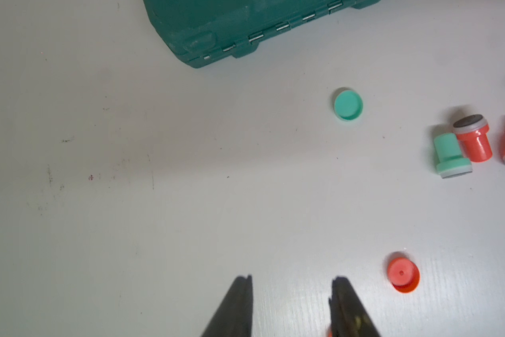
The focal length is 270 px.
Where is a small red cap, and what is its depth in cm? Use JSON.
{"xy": [403, 274], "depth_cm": 23.4}
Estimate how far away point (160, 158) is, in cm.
24.8
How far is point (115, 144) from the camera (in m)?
0.250
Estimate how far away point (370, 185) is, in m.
0.244
